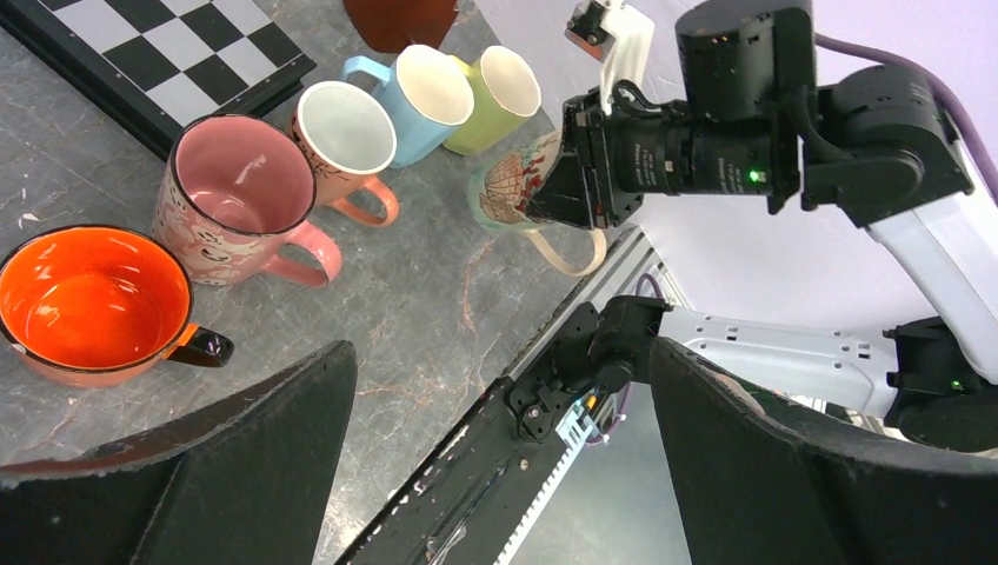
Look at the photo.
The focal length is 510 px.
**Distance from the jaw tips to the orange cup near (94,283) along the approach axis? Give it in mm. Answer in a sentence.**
The axial distance from the jaws to the orange cup near (94,283) is 139 mm.

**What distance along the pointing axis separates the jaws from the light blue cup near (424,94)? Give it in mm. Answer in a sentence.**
The gripper's remaining advance to be level with the light blue cup near (424,94) is 344 mm.

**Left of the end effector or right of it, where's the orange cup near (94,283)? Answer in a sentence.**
To center on the orange cup near (94,283), the arm must translate left.

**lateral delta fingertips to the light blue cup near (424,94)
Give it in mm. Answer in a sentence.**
The arm's lateral step to align the jaws with the light blue cup near (424,94) is 70 mm left.

